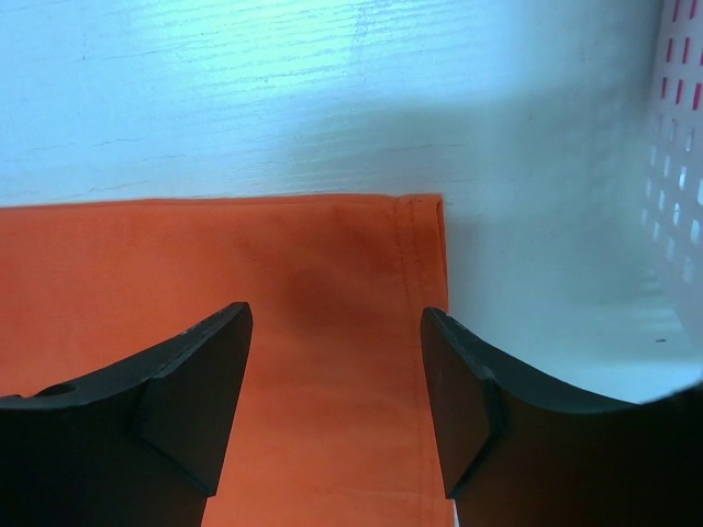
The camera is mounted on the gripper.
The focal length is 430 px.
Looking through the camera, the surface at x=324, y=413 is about 218 mm away.
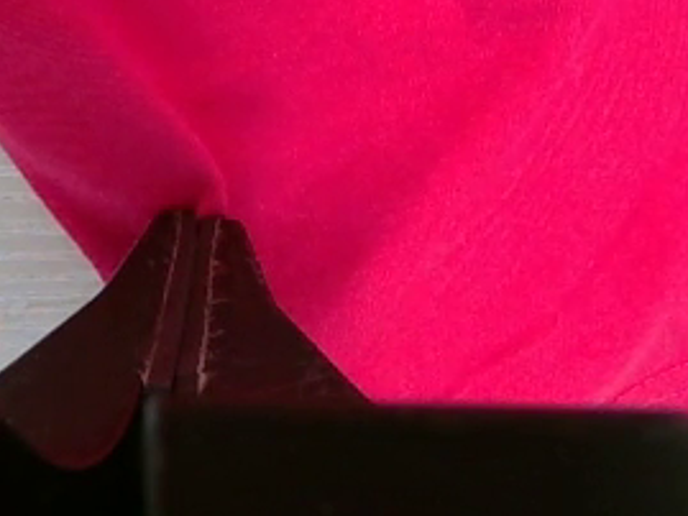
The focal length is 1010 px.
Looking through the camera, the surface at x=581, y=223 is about 166 mm away.
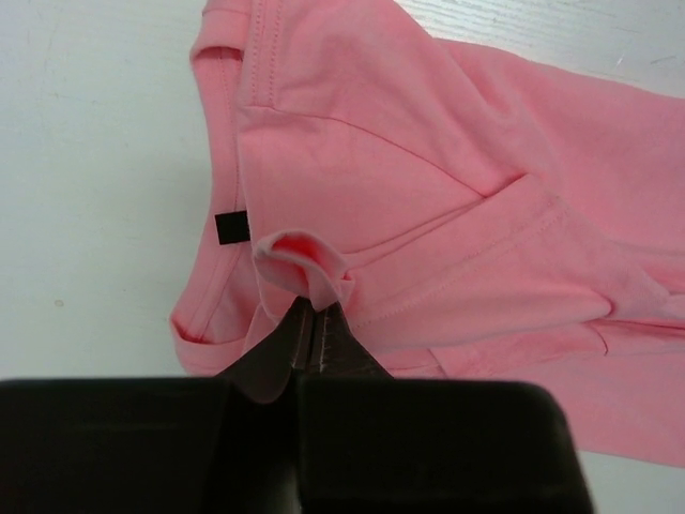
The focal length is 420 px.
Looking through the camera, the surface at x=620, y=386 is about 249 mm away.
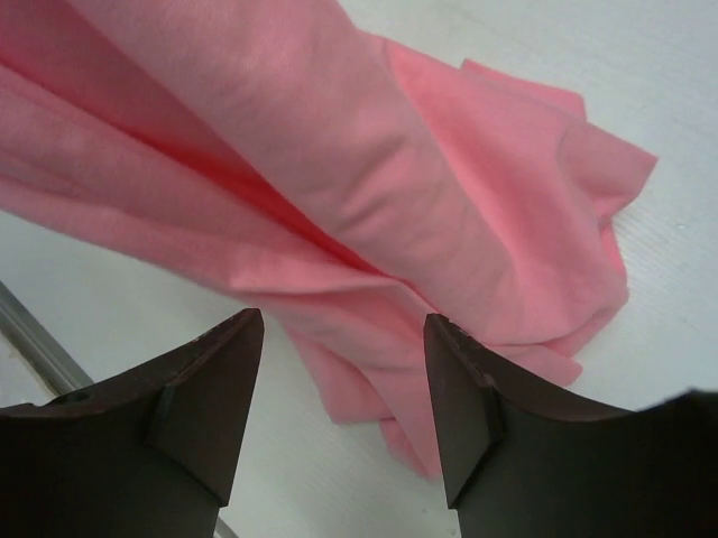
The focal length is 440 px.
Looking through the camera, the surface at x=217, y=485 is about 111 mm away.
